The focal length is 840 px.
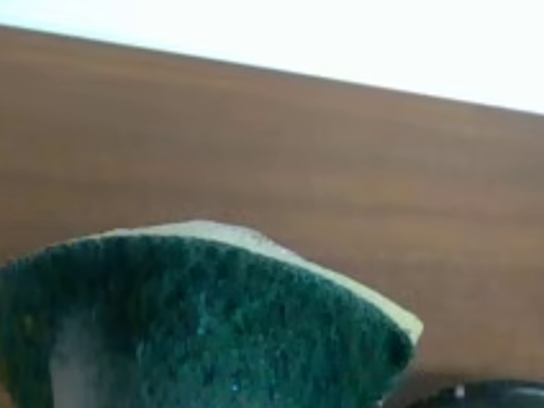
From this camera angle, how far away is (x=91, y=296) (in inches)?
3.35

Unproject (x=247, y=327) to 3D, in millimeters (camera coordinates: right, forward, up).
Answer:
(-3, 86, -13)

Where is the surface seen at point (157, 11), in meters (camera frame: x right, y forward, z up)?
(-0.066, 0.479, 0.109)

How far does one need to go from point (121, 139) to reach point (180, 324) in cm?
36.3

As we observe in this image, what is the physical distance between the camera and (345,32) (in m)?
0.543

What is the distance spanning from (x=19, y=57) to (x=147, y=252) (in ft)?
1.255

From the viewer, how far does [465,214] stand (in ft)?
1.795

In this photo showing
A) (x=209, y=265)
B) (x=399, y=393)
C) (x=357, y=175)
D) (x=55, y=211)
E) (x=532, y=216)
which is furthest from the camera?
(x=532, y=216)

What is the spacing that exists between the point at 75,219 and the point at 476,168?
30.8 cm

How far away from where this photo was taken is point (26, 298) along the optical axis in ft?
0.293

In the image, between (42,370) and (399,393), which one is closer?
(42,370)

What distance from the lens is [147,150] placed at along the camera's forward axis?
17.36 inches

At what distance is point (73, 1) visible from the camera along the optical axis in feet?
1.489

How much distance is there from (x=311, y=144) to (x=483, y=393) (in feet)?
0.593

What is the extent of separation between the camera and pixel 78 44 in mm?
467

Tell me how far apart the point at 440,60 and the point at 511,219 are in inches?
4.72

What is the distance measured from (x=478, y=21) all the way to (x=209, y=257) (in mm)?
527

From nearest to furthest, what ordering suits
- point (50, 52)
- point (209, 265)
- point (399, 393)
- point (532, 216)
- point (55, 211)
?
point (209, 265)
point (55, 211)
point (399, 393)
point (50, 52)
point (532, 216)

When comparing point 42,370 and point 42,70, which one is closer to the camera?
point 42,370

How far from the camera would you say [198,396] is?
8.2 centimetres

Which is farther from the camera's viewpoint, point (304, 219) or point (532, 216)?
point (532, 216)

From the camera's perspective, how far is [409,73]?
1.955ft

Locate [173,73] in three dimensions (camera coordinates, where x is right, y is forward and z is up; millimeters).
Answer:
(-59, 493, 76)
